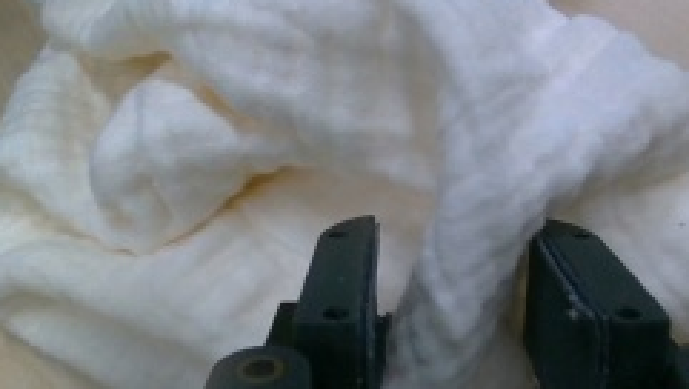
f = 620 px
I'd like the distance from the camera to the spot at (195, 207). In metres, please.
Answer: Approximately 0.11 metres
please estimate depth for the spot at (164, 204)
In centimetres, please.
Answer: Approximately 11 centimetres
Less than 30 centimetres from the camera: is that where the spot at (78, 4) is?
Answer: Yes
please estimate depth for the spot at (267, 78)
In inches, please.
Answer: Approximately 4 inches
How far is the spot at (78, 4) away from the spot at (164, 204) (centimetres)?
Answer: Approximately 6 centimetres
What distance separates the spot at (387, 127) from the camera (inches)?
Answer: Approximately 4 inches
